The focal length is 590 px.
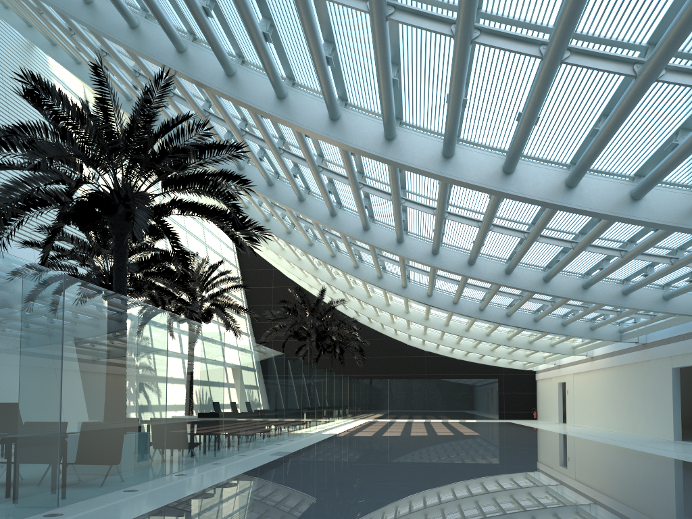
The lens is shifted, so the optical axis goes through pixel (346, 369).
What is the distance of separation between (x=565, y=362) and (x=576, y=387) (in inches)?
83.1

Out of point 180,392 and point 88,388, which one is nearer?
point 88,388

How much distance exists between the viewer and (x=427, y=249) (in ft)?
49.8

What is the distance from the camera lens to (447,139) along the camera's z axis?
852 centimetres

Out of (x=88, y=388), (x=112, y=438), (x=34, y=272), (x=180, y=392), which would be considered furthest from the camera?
(x=180, y=392)

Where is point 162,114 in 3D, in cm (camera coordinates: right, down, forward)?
(-506, -703, 1626)

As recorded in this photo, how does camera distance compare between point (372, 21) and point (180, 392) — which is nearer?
point (372, 21)

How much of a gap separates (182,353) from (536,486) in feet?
20.1

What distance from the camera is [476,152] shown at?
9.09 m

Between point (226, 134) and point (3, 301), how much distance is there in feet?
33.1

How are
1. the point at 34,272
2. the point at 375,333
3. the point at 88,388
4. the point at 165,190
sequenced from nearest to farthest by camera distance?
the point at 34,272 → the point at 88,388 → the point at 165,190 → the point at 375,333

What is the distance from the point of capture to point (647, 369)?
2025 centimetres

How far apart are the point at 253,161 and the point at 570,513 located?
36.5 ft

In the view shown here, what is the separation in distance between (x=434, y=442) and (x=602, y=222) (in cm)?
937

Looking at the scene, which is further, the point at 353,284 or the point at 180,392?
the point at 353,284

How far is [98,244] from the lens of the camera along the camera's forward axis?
1581cm

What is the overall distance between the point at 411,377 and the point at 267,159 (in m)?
26.3

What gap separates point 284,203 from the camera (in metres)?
15.7

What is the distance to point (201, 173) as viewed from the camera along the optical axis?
10854 millimetres

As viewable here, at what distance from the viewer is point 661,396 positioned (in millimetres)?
19051

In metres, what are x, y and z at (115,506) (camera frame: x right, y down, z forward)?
(-2.67, 1.59, 6.83)

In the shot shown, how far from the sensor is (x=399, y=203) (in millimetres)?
12255

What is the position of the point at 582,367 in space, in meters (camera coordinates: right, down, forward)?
(11.20, -0.06, 27.86)
